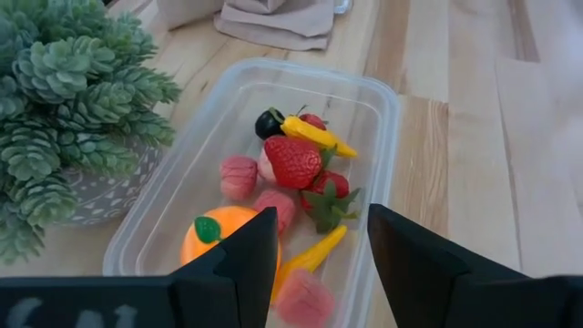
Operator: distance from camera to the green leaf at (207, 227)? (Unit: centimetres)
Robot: 14.8 cm
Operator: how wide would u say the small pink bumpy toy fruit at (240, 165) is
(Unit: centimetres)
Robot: 2.3 cm
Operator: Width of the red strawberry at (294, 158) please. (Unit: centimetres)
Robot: 3.1 cm
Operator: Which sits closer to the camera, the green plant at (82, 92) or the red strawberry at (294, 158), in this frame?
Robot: The green plant
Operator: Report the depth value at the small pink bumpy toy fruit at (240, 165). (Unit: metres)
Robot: 0.196 m
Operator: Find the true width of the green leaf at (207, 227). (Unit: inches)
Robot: 0.5 in
